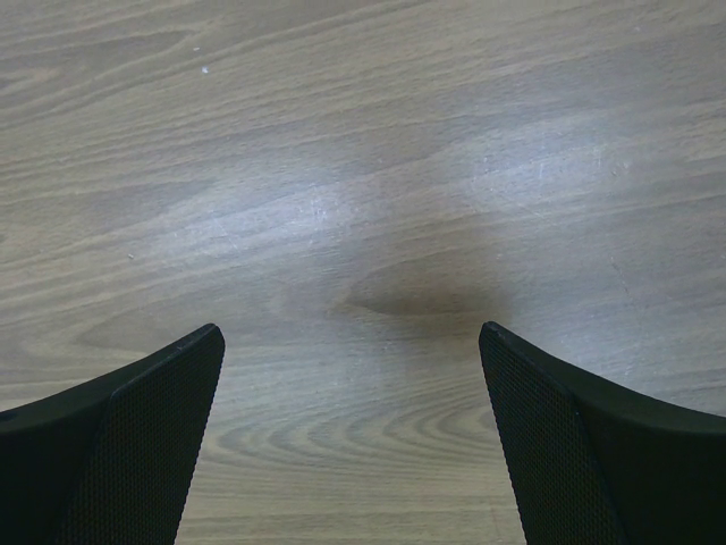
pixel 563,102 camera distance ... 19 centimetres.
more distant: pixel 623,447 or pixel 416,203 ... Pixel 416,203.
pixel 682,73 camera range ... 18 centimetres.
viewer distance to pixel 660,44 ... 18 centimetres.
